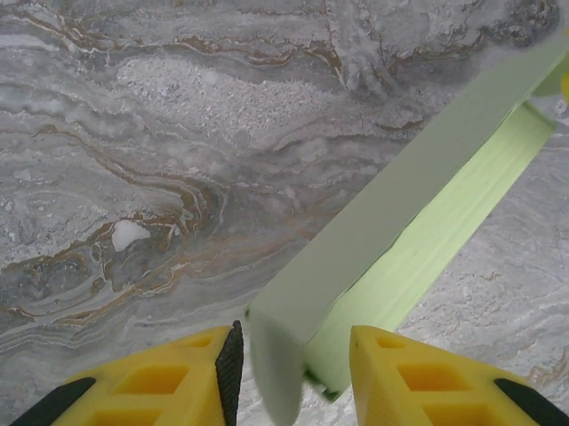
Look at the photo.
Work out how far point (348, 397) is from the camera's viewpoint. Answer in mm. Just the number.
199
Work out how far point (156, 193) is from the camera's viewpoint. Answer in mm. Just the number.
222
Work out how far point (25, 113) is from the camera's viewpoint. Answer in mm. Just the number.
227
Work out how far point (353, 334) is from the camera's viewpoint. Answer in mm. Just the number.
86
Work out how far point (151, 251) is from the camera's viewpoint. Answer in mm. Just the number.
210
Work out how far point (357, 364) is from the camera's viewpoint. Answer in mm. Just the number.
82
